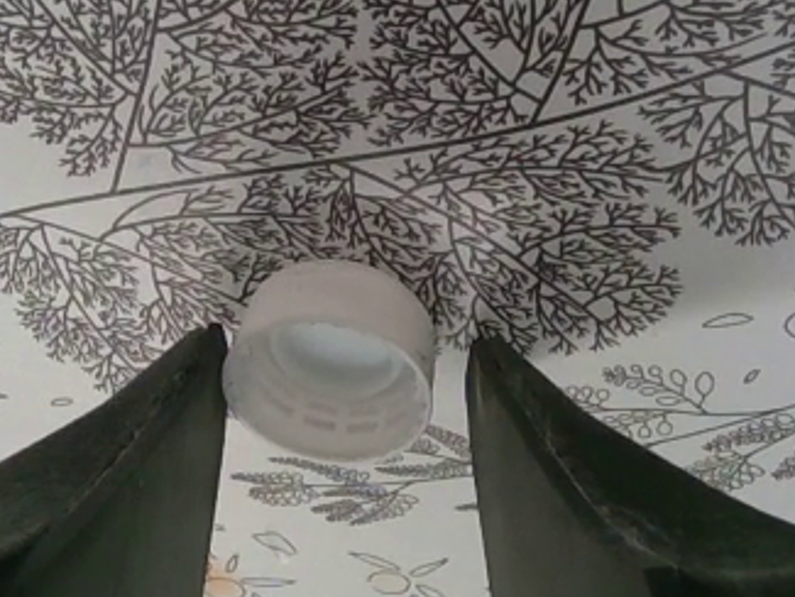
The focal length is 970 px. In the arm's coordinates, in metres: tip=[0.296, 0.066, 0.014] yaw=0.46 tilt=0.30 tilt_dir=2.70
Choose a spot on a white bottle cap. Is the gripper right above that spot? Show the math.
White bottle cap: pixel (331, 360)
Where the gripper would land: (343, 352)
Offset right in the picture ≈ -0.001 m
Offset up in the picture ≈ 0.000 m
Picture right, in the arm's axes = (cos(yaw), sin(yaw)) = (cos(0.46), sin(0.46)) = (0.896, 0.444)
Picture up, in the arm's axes = (-sin(yaw), cos(yaw)) = (-0.444, 0.896)
Move = offset right × picture right + offset up × picture up = -0.001 × (0.896, 0.444) + 0.000 × (-0.444, 0.896) = (-0.001, 0.000) m
Target = tip + move = (0.296, 0.066) + (-0.001, 0.000) = (0.295, 0.066) m
Distance to move = √((-0.001)² + 0.000²) = 0.001 m
Lined up (within 0.02 m)? 0.001 < 0.02, so yes
